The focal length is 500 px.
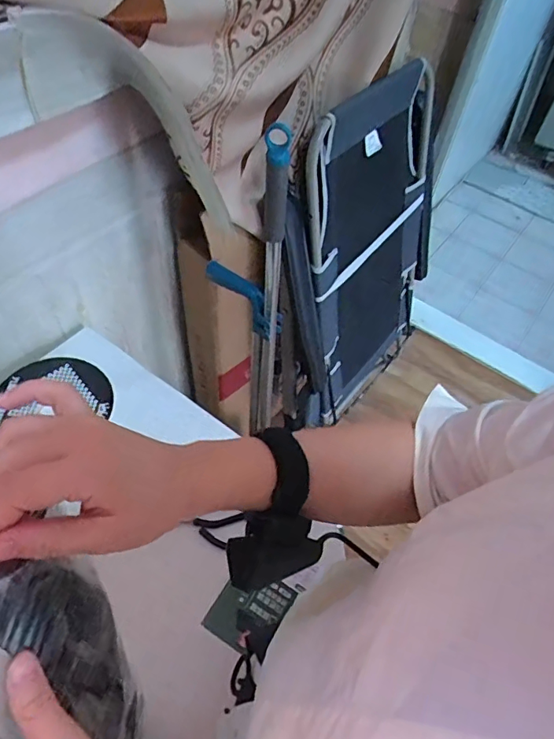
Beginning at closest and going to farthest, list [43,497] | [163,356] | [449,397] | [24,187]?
1. [43,497]
2. [449,397]
3. [24,187]
4. [163,356]

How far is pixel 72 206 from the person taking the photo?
2.372ft

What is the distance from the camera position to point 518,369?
183.2 cm

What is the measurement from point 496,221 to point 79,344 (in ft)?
6.866

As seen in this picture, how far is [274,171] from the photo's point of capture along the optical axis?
2.011ft

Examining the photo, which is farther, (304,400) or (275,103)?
(304,400)

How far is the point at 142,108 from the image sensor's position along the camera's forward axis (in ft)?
2.302

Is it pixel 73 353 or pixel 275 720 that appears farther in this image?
pixel 73 353

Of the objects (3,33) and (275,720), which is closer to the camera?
(275,720)

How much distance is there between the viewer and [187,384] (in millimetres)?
1167

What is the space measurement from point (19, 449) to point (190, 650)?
1.419ft

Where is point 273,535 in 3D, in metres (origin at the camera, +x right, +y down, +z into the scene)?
(-0.002, 0.110, 0.332)

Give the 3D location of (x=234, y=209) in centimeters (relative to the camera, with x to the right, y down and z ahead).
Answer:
(-7.2, -27.4, 85.6)

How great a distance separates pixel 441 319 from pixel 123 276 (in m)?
1.381

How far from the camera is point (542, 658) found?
195mm

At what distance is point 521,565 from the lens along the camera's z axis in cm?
22.4

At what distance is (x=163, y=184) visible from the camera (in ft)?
2.748

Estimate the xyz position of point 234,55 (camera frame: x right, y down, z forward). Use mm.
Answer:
(-57, -414, 658)

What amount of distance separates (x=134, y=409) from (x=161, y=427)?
2.06 inches

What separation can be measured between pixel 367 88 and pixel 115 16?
0.497 m

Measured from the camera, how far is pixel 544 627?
7.93 inches

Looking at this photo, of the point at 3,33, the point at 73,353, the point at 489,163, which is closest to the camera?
the point at 3,33

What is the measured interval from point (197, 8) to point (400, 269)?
2.682ft
